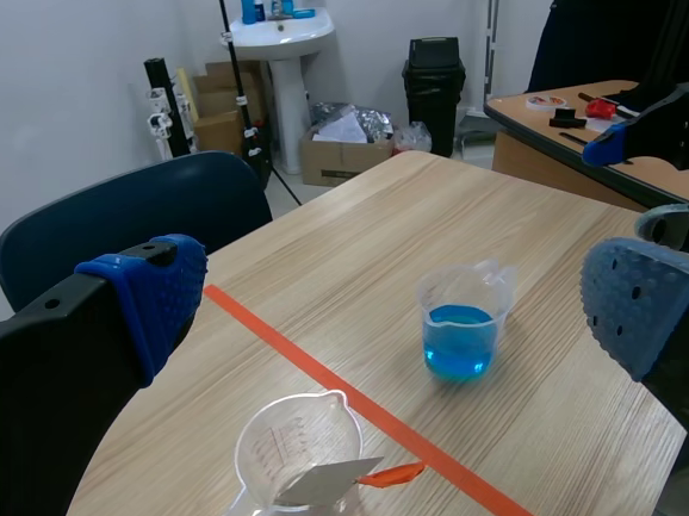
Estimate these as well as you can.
The spot at pixel 266,17 — depth?
[1] 1.347m [2] 0.690m [3] 0.353m [4] 2.633m

[4] 2.633m

what depth is the spot at pixel 74,169 at
[1] 1.490m [2] 0.688m [3] 0.318m [4] 3.226m

[1] 1.490m

Depth of the spot at pixel 516,86 from the viewer?
[1] 9.957m [2] 5.409m [3] 18.327m [4] 2.939m

[4] 2.939m

What's the distance from my viewpoint to the spot at pixel 526,119?
[1] 1.094m [2] 1.915m [3] 5.867m [4] 3.352m

[1] 1.094m

Tell me the distance from the viewpoint to the spot at pixel 341,303.
[1] 0.139m [2] 0.288m [3] 1.245m [4] 0.599m

[4] 0.599m

